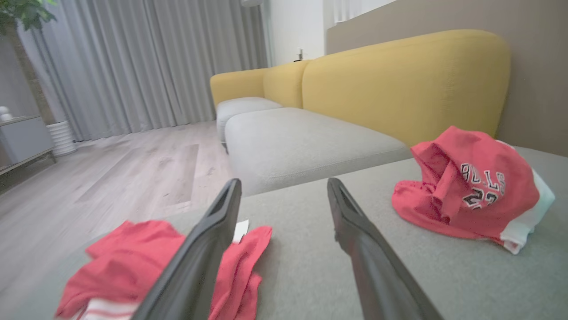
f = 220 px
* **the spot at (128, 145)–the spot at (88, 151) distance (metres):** 0.479
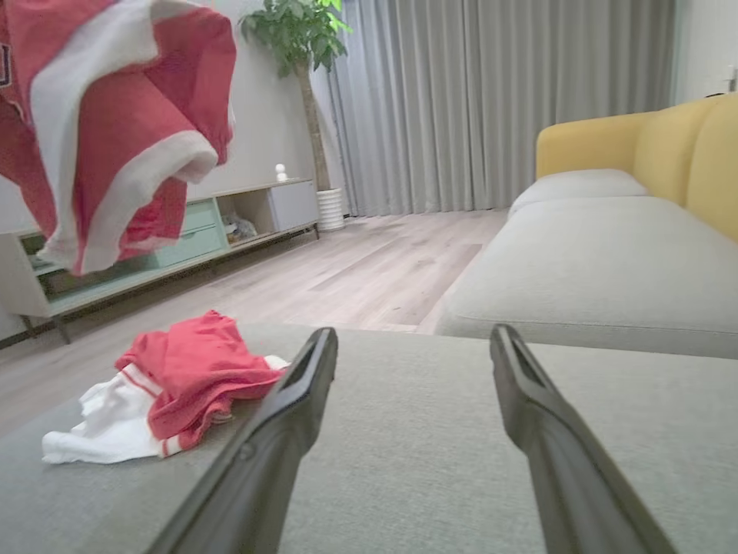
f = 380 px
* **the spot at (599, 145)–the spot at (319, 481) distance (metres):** 2.836
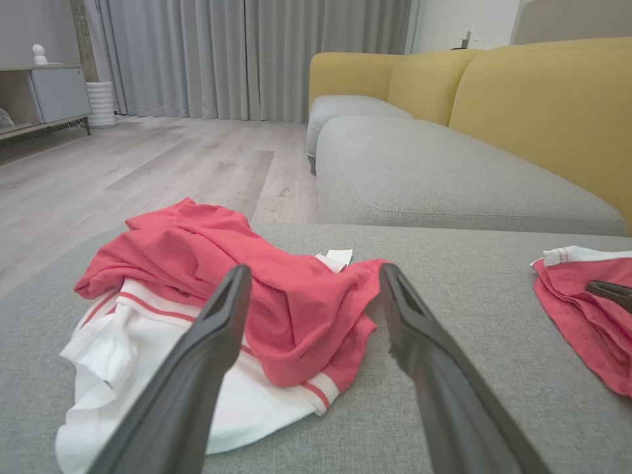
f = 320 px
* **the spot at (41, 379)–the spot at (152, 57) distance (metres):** 3.894
